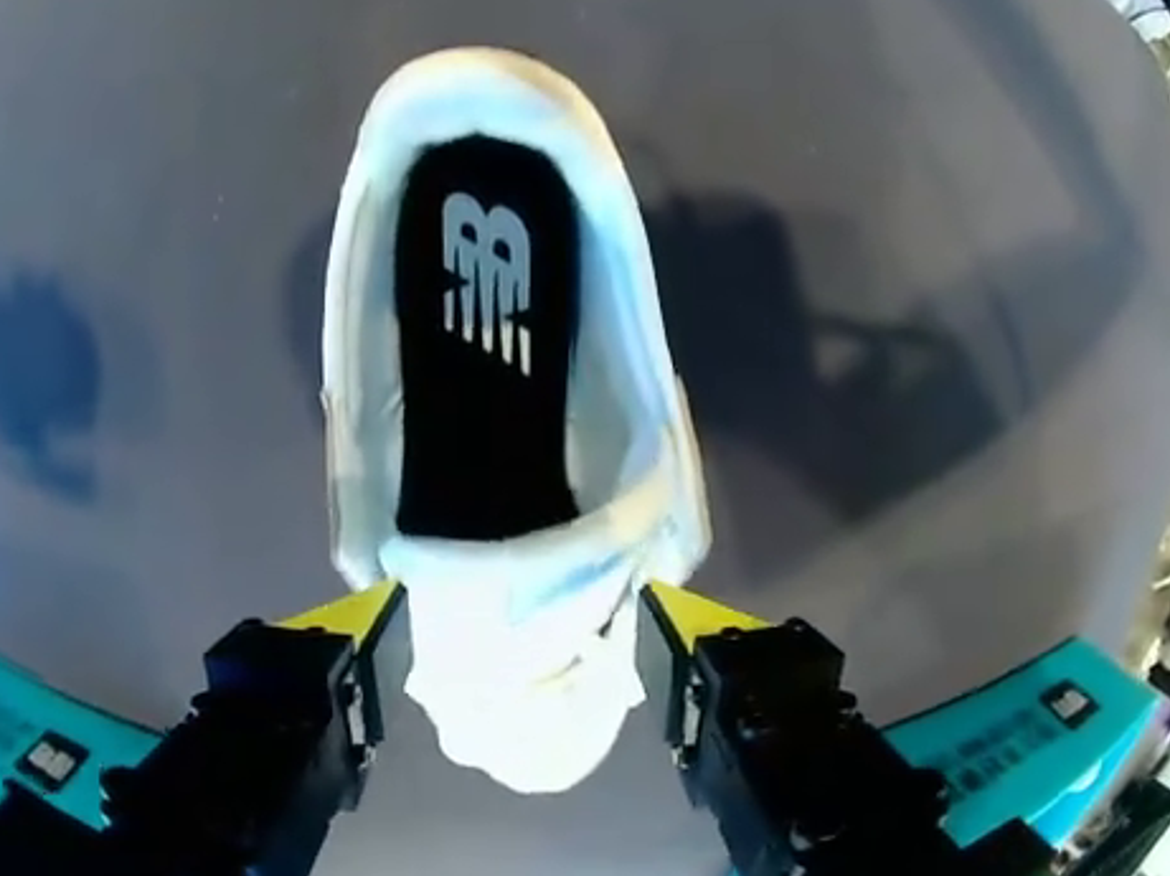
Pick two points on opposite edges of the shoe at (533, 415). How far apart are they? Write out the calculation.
Actual size ~ 9.1 cm
Endpoints: (329, 446), (680, 394)
Apparent size = sqrt((680 - 329)**2 + (446 - 394)**2) = 355 px
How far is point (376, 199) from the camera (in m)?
0.13
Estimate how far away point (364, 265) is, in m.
0.13
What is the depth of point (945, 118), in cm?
20.0
